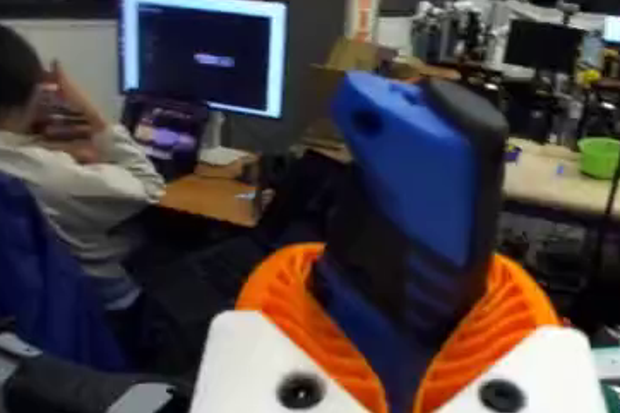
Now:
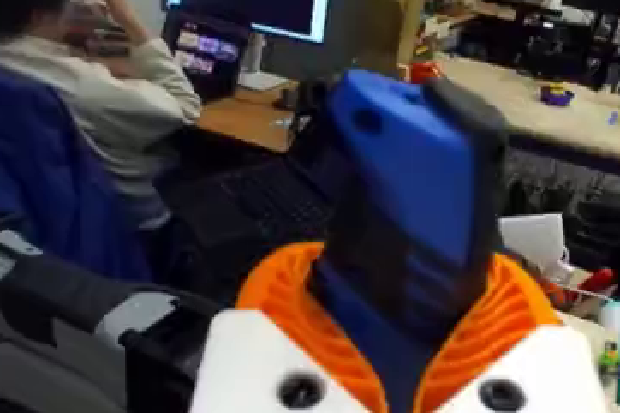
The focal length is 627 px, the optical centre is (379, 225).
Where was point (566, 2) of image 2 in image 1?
[506, 60]
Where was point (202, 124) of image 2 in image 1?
[167, 202]
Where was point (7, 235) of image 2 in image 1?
[6, 338]
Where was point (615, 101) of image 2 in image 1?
[561, 154]
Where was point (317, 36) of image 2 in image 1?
[274, 111]
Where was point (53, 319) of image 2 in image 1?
out of view
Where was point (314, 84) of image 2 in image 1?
[273, 158]
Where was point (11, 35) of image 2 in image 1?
out of view
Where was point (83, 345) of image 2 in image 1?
out of view
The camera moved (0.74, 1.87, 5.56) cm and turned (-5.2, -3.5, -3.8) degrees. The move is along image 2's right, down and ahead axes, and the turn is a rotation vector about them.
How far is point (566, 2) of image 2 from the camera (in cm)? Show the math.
Match in image 1: (506, 60)
Lens distortion: small
Without the rotation = (506, 60) rotated by (5.2, 3.5, 3.8) degrees = (564, 5)
Shift in y = 5 - 2 = 3 px, too small to triangulate
Depth: about 493.2 cm
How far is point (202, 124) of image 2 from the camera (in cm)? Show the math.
Match in image 1: (167, 202)
Lens distortion: small
Without the rotation = (167, 202) rotated by (5.2, 3.5, 3.8) degrees = (211, 133)
Shift in x = 211 - 202 = 9 px, too small to triangulate
Depth: about 168.5 cm
